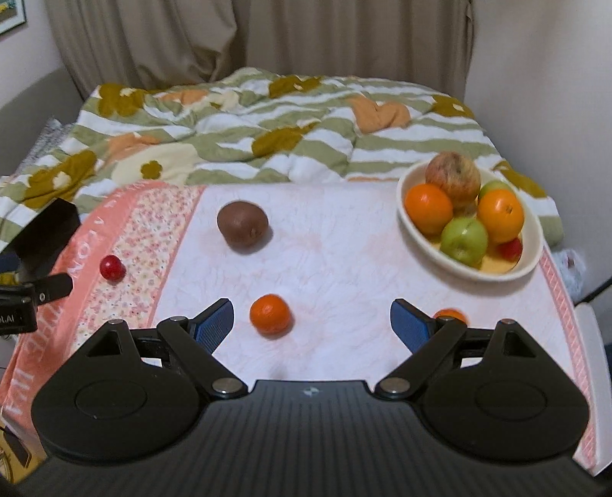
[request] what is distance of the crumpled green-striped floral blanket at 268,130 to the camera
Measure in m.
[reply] 0.826 meters.
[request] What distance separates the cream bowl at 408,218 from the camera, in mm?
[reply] 287 millimeters.
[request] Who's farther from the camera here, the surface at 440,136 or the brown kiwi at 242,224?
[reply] The surface at 440,136.
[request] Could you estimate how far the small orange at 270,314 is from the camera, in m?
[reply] 0.230 meters.
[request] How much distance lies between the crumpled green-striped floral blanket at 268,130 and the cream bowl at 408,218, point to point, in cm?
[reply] 66.1 centimeters.
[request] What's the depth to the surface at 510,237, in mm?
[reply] 250 millimeters.
